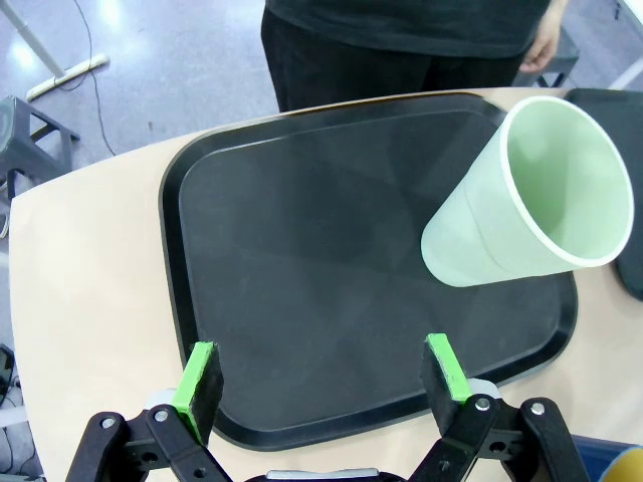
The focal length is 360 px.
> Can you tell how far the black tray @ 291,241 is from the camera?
It's roughly 29.0 centimetres from the lens.
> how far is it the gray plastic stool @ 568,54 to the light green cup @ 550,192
Close to 124.1 centimetres.
